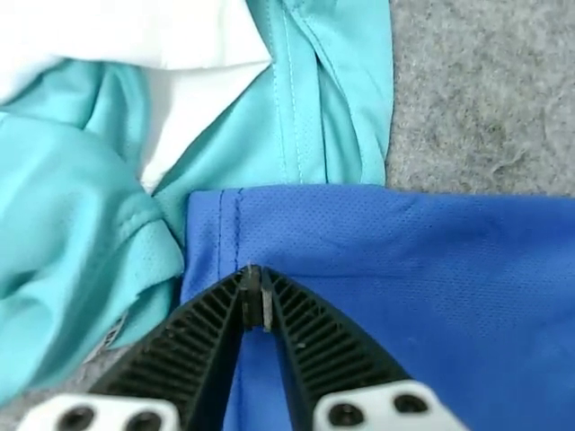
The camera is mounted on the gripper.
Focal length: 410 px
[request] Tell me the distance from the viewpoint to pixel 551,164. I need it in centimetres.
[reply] Roughly 15.8 centimetres
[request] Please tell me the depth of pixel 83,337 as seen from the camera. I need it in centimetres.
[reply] Roughly 12.3 centimetres
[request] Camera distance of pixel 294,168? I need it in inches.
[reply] Roughly 5.9 inches
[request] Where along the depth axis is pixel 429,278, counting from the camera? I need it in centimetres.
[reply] Roughly 14.2 centimetres
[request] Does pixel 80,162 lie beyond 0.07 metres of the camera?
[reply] Yep
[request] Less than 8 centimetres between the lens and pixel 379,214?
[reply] Nope
